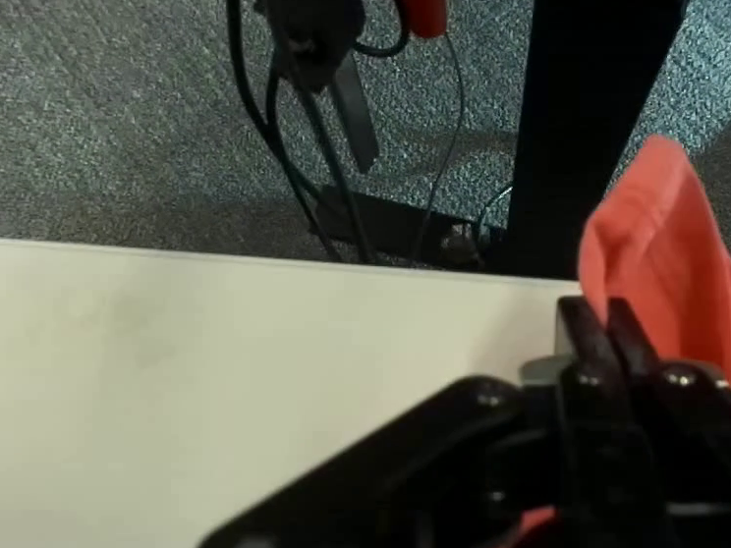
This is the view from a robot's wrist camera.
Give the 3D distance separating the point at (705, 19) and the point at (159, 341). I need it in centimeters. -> 103.6 cm
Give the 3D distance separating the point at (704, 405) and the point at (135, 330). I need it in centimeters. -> 19.9 cm
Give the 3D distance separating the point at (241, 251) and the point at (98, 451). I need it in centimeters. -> 86.7 cm
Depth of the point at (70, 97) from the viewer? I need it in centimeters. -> 122.4 cm
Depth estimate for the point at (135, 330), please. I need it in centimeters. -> 26.0 cm
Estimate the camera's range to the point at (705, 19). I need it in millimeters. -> 1016 mm
